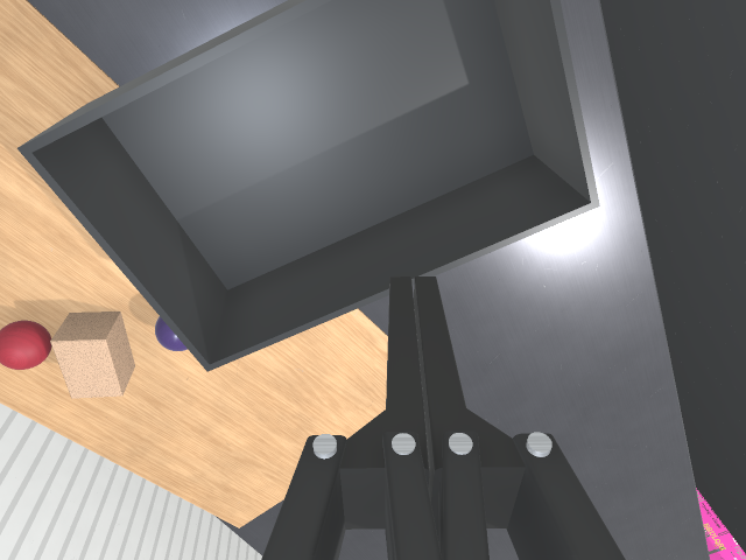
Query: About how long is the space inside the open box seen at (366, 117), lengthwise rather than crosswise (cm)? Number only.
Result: 28.9
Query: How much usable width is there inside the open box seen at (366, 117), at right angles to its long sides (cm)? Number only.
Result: 17.4
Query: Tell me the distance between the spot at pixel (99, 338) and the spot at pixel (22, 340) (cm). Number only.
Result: 6.5
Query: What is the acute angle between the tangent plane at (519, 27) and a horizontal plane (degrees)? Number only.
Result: 90
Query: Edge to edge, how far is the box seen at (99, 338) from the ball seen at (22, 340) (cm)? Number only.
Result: 1.4
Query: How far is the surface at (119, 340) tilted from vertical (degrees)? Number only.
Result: 0
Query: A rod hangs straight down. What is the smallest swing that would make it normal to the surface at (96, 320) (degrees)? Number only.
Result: 90
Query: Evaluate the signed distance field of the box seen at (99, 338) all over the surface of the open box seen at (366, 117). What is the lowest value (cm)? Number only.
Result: 9.2
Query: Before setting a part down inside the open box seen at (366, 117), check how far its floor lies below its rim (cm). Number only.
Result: 10.0
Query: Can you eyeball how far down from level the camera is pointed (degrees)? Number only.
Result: 58
